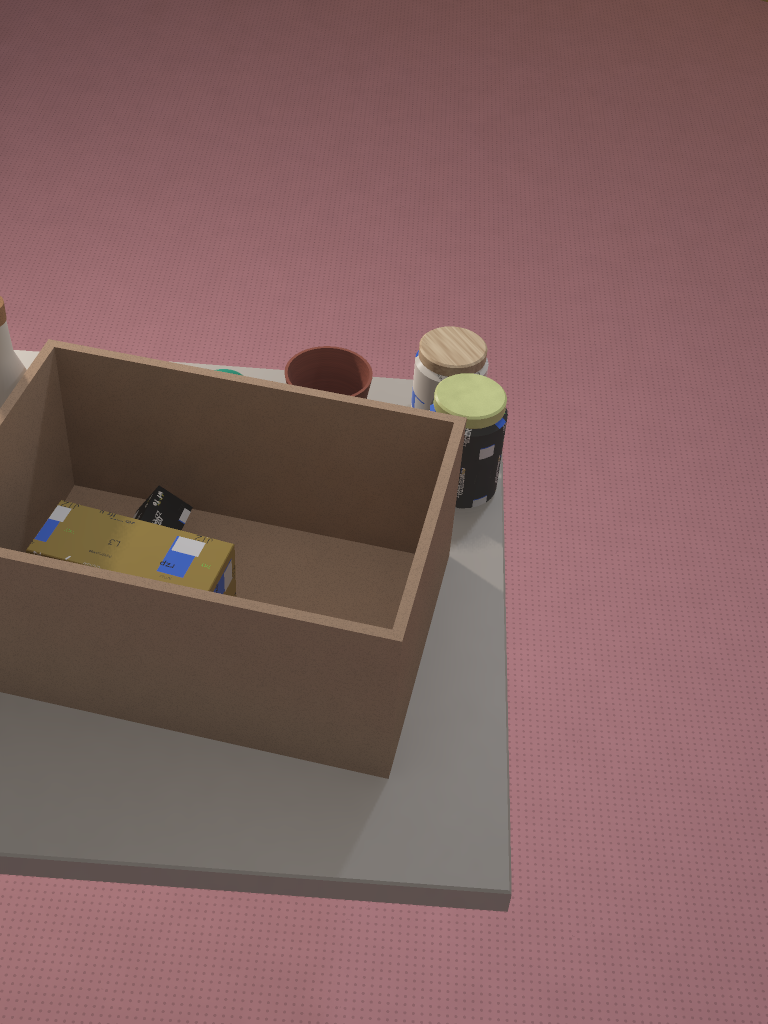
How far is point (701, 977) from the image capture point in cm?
179.8

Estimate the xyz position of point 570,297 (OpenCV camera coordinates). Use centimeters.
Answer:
(41.4, -47.6, 294.4)

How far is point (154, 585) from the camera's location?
97.6cm

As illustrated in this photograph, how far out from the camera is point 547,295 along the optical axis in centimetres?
294.5

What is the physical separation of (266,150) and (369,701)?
8.448 ft

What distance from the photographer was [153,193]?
316.1cm

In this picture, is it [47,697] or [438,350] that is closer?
[47,697]

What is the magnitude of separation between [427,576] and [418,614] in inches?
1.30

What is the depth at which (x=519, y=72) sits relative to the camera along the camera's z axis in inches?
146.81

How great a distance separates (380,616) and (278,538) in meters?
0.134

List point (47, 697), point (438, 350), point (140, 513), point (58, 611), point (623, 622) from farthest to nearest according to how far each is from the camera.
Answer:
point (623, 622), point (438, 350), point (140, 513), point (47, 697), point (58, 611)

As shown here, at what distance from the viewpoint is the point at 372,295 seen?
290.8 cm

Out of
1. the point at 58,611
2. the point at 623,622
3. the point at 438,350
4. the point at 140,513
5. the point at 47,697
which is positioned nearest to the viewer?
the point at 58,611

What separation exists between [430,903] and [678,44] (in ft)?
11.339

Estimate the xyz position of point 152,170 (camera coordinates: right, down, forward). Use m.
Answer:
(-0.565, -0.834, 3.237)

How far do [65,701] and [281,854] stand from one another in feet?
0.751

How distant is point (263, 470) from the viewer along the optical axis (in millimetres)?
1219

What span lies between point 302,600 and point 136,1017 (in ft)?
2.660

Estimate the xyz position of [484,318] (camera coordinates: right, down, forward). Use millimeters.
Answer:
(217, -419, 2869)

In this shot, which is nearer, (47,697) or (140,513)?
(47,697)

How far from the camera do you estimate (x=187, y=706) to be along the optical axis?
1063mm

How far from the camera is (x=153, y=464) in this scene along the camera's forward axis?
124.6cm

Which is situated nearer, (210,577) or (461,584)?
(210,577)
